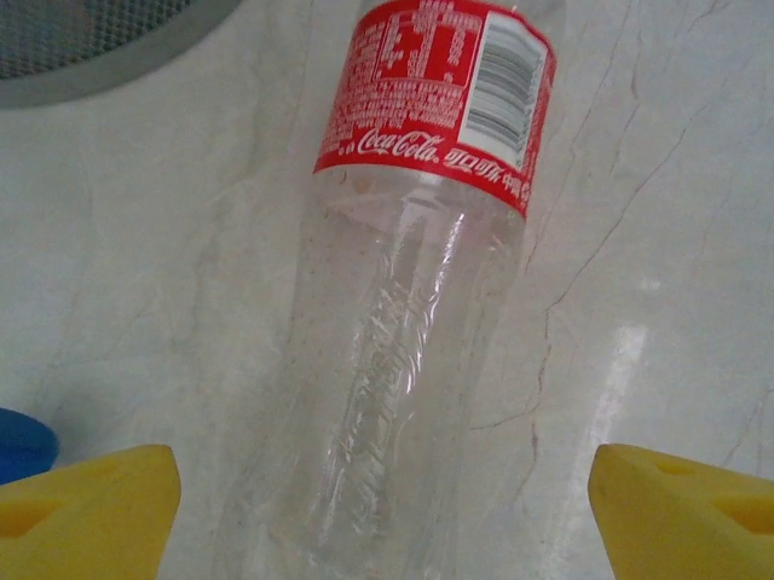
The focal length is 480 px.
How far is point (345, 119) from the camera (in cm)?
11.9
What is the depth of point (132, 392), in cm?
15.7
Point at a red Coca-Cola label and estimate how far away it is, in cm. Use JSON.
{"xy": [444, 87], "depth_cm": 10.9}
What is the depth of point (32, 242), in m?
0.160
